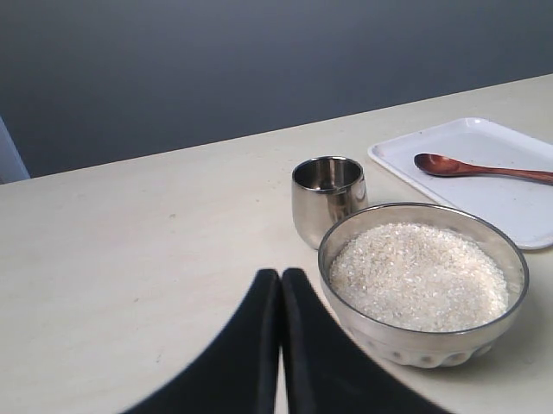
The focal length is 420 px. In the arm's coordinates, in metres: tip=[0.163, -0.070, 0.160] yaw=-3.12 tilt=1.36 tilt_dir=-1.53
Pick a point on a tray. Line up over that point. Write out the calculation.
Tray: pixel (517, 206)
Going straight down, the gripper lands: below the picture
Error right in the picture ~ 0.246 m
Error up in the picture ~ 0.301 m
Picture right, in the arm's axes = (cos(yaw), sin(yaw)) = (cos(-3.12), sin(-3.12)) = (-1.000, -0.022)
Picture up, in the arm's axes = (-sin(yaw), cos(yaw)) = (0.022, -1.000)
Move = error right * picture right + error up * picture up = 0.246 * (-1.000, -0.022) + 0.301 * (0.022, -1.000) = (-0.239, -0.306) m
Goal = tip + move = (0.163, -0.070) + (-0.239, -0.306) = (-0.076, -0.376) m
Length of the move = sqrt((-0.239)**2 + (-0.306)**2) = 0.388 m
Lined up before moving (within 0.02 m)? 0.388 >= 0.02, so no
